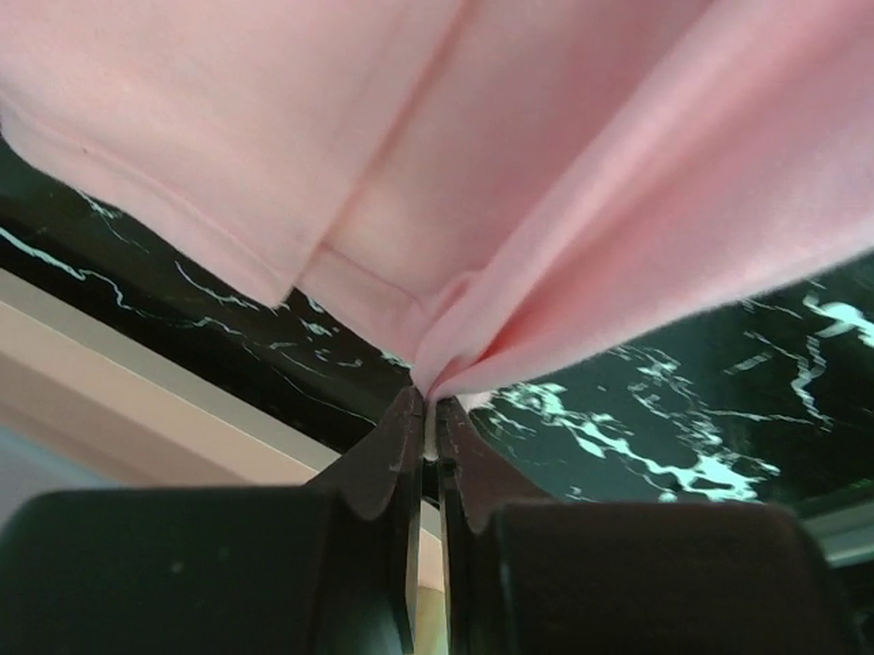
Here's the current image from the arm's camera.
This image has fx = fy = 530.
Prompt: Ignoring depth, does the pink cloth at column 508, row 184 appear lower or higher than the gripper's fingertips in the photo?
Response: higher

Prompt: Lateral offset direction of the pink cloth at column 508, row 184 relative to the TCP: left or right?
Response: right

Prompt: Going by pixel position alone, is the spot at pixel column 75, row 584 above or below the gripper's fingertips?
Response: below

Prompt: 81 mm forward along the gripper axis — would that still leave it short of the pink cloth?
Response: no

